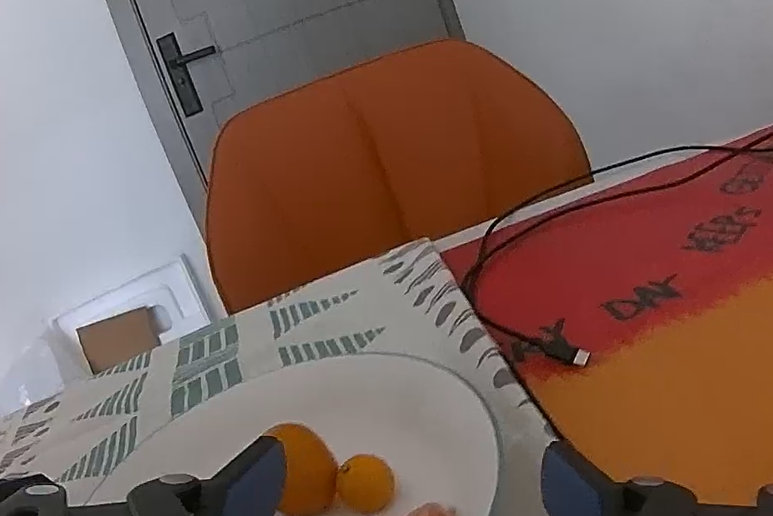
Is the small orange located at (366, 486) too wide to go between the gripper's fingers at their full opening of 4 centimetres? No.
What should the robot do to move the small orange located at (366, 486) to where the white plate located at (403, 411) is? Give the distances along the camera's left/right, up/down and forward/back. Right by 1.5 centimetres / up by 2.7 centimetres / forward by 2.9 centimetres.
